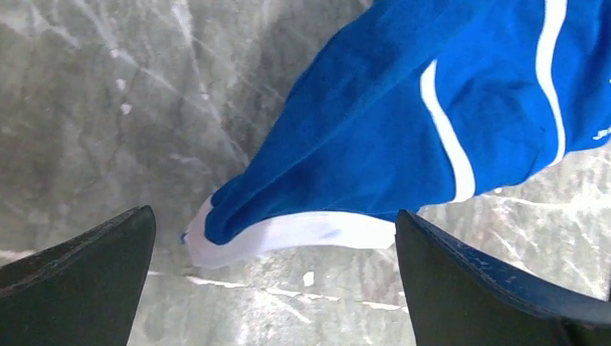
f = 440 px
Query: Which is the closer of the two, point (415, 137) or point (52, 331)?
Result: point (52, 331)
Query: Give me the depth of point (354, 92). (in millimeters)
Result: 134
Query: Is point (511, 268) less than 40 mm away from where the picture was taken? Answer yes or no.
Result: no
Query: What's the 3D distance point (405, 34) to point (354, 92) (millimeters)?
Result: 22
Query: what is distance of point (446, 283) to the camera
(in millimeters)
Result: 101
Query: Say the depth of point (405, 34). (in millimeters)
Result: 125
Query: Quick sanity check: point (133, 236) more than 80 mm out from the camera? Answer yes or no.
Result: yes
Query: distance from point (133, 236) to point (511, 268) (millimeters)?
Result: 101
